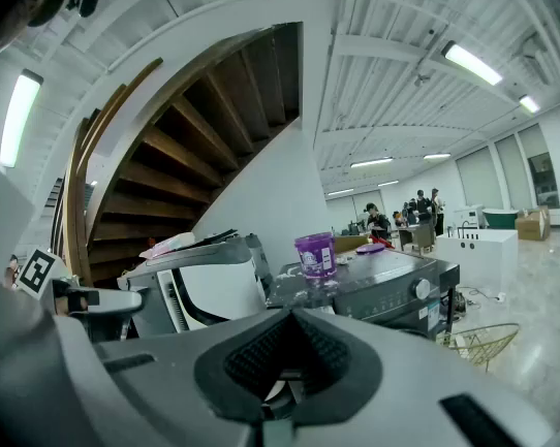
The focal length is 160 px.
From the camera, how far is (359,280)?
0.441 m

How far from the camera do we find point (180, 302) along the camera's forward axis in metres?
0.533

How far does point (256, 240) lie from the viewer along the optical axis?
1.523 metres

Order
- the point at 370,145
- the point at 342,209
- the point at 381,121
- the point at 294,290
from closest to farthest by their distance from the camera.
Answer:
the point at 294,290
the point at 381,121
the point at 370,145
the point at 342,209

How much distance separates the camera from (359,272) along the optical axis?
1.683 feet

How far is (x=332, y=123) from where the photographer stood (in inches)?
88.48

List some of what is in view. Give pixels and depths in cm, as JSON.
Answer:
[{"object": "tub", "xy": [316, 255], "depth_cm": 57.0}]

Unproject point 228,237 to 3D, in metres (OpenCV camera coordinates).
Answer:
(-0.280, 0.078, 0.831)

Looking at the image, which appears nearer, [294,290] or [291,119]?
[294,290]

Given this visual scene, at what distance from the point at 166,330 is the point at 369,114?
3.321 metres

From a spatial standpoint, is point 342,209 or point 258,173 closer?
point 258,173

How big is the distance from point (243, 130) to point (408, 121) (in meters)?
3.032

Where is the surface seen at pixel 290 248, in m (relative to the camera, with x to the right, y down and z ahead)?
(0.126, 0.292, 1.800)

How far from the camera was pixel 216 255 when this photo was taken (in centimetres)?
62.4

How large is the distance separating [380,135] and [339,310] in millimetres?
3482

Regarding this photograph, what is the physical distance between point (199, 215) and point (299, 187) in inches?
50.67

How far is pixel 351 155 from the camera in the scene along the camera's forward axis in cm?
346.0

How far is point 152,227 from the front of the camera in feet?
4.577
